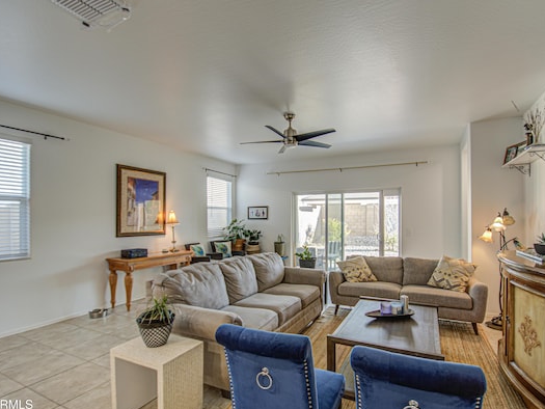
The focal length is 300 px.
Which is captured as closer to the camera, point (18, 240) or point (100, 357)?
point (100, 357)

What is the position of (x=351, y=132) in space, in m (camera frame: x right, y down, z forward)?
(1.24, -1.13, 4.56)

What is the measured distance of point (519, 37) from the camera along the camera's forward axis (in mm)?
2050

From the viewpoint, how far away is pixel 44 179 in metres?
4.00

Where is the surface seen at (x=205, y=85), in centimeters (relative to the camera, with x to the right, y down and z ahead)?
(-67, -119, 302)

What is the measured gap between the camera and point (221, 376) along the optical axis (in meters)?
2.27

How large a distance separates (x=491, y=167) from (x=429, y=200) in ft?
5.64

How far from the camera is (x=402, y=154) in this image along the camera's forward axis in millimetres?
5742

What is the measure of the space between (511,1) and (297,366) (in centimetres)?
239

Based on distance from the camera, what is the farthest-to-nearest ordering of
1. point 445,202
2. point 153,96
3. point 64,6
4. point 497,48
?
point 445,202 → point 153,96 → point 497,48 → point 64,6

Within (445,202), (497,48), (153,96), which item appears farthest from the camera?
(445,202)

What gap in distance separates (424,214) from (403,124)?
7.05 feet

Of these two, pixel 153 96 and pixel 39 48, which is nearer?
pixel 39 48

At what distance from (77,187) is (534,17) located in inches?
203

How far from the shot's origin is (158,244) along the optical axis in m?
5.41

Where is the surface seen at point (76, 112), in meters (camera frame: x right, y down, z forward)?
(-2.47, -1.17, 3.94)

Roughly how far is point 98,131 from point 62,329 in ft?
8.90

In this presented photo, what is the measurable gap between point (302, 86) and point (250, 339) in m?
2.43

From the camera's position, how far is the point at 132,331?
11.9 ft

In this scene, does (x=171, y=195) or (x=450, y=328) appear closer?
(x=450, y=328)

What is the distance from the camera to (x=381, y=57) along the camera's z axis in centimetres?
238

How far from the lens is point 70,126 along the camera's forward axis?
13.9 ft

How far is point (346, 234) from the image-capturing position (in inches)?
251
